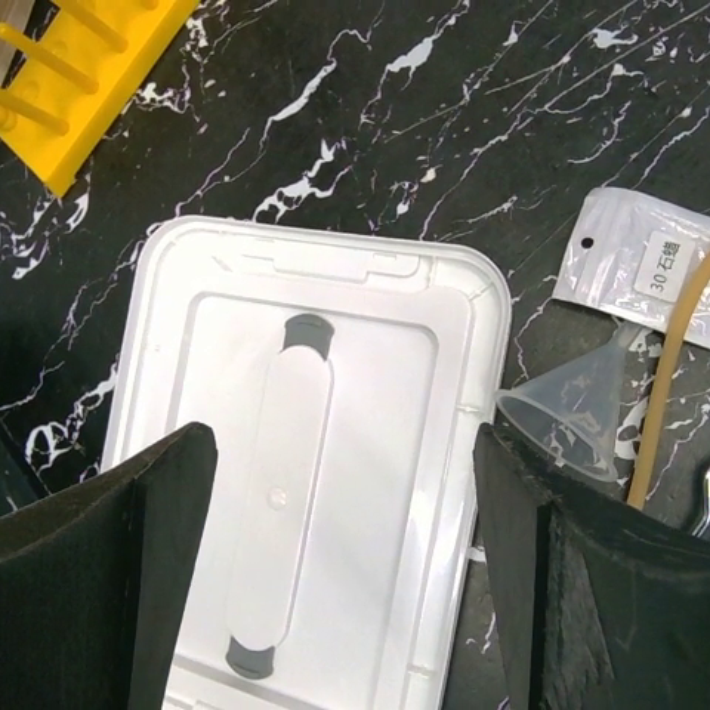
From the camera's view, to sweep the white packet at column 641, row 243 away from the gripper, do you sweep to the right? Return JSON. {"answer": "yes"}
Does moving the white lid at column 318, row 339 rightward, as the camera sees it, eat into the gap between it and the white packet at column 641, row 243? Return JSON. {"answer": "yes"}
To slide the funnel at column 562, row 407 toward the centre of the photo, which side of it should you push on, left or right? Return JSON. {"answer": "right"}
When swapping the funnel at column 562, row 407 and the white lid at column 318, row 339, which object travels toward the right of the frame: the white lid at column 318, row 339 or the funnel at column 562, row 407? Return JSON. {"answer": "the white lid"}
